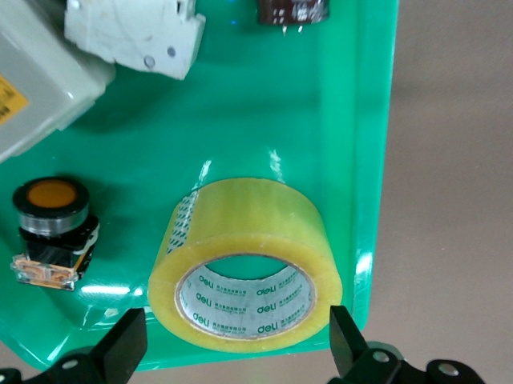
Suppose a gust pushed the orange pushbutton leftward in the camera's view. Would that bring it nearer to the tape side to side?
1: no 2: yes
1
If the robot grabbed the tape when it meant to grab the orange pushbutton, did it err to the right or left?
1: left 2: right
2
